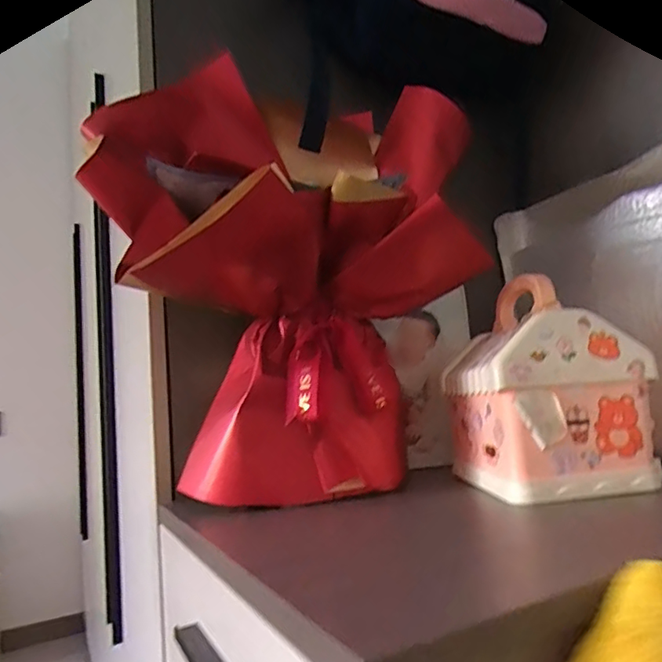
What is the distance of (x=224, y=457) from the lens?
1.705ft

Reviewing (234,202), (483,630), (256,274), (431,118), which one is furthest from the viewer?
(431,118)

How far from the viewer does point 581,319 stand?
470 millimetres

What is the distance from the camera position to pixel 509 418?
0.453 m

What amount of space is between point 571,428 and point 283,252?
28.7 centimetres

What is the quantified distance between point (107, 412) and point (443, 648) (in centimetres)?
81.7

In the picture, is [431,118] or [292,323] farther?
[431,118]

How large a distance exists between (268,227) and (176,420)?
0.326 m

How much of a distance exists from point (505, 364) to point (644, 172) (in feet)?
1.156

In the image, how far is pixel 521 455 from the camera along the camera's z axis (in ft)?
1.457

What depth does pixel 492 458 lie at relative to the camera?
0.488 m

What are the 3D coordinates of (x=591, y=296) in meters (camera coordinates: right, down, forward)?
(0.303, -0.041, 0.634)

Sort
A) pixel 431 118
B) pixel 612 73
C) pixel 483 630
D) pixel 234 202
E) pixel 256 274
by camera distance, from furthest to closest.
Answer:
1. pixel 612 73
2. pixel 431 118
3. pixel 256 274
4. pixel 234 202
5. pixel 483 630

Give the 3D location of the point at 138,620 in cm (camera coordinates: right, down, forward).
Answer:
(-51.0, 76.7, 143.8)

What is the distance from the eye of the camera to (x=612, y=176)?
25.85 inches

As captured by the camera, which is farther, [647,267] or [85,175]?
[647,267]

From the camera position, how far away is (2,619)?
6.616 ft

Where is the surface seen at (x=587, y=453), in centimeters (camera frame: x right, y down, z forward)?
(21.2, 10.1, 44.9)

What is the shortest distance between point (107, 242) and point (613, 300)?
74.4 centimetres

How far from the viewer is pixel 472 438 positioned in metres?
0.531

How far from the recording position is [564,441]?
1.470 ft

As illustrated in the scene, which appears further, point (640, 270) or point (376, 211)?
point (640, 270)

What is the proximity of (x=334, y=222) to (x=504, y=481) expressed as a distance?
27.2cm
